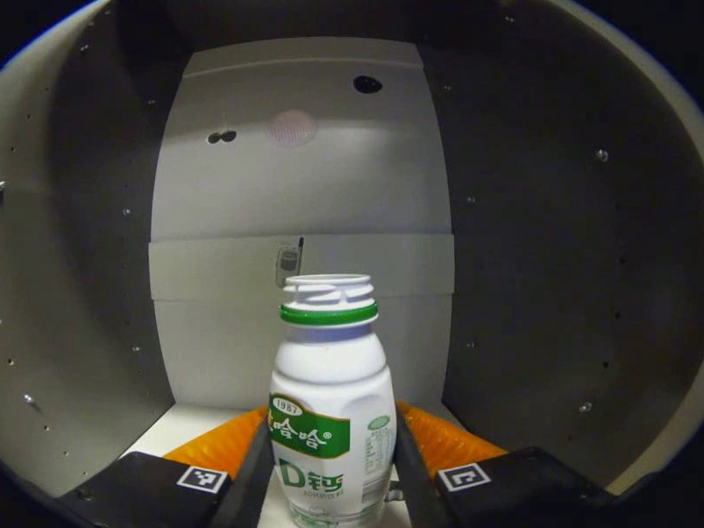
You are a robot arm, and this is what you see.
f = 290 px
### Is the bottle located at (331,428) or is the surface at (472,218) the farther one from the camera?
the surface at (472,218)

